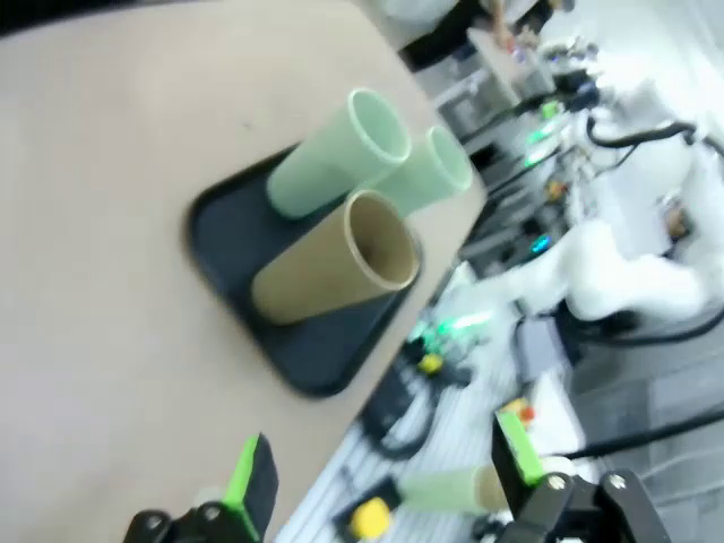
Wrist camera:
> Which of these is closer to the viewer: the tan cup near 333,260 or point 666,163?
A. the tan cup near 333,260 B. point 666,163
A
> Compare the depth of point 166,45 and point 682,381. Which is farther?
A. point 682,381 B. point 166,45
A
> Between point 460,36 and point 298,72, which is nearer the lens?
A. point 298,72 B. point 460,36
A
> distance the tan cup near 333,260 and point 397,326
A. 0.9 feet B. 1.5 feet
A
